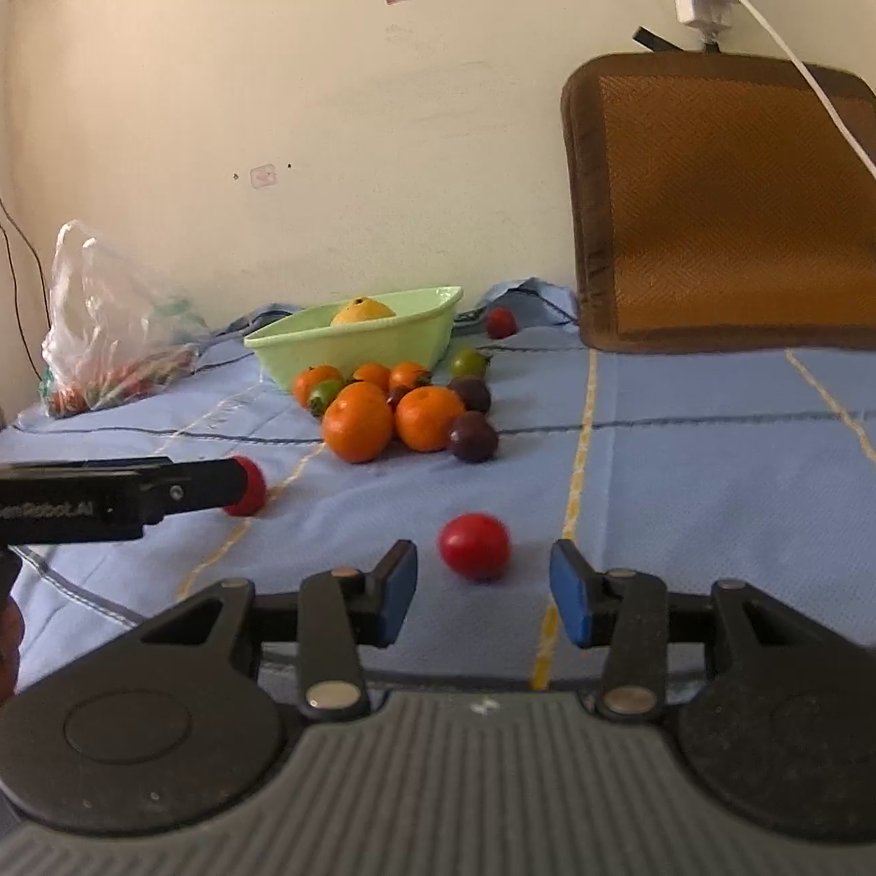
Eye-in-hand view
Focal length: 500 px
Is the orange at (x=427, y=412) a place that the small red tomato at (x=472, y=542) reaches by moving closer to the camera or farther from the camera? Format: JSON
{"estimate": "farther"}
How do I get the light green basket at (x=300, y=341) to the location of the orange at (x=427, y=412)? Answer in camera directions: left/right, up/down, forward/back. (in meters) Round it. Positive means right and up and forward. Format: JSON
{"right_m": 0.11, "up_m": -0.06, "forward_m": -0.10}
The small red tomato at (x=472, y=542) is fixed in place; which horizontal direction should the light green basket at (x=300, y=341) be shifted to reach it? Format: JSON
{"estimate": "right"}
